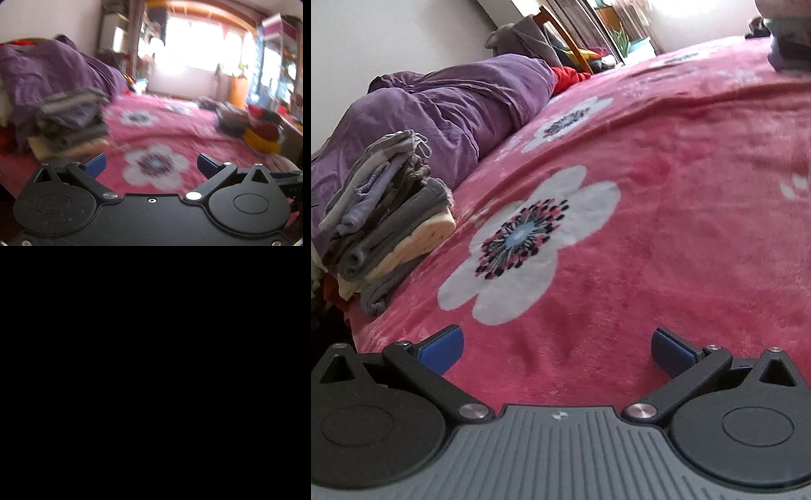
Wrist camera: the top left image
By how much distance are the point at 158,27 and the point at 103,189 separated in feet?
9.472

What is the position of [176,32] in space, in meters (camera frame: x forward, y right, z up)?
(3.053, 0.599, 2.292)

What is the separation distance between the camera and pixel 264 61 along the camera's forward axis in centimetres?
151.6

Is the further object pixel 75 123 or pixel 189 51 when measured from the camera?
pixel 189 51

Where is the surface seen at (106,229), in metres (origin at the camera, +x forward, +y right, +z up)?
(0.039, -0.017, -0.040)

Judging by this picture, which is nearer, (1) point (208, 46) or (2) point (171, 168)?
(2) point (171, 168)

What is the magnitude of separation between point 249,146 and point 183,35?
3.412 meters

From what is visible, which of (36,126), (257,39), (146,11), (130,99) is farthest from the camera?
(146,11)

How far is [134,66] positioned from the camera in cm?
230.5

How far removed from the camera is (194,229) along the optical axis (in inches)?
1.58

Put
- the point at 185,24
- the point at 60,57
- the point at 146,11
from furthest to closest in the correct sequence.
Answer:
the point at 185,24 → the point at 146,11 → the point at 60,57

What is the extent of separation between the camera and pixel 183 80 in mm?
3432

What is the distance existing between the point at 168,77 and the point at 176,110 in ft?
8.732

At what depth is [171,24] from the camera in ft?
9.830

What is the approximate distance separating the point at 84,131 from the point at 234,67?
372.8 cm

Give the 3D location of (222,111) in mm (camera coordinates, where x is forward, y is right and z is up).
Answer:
(739, 403, 59)

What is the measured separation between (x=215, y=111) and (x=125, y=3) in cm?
236.4

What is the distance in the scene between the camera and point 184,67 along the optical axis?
331.1 cm

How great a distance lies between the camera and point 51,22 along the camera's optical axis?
0.926 meters

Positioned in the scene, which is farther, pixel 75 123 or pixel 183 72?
pixel 183 72

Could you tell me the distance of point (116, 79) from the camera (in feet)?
3.084

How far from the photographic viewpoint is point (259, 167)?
7.4 centimetres

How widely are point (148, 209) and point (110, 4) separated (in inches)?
104.62
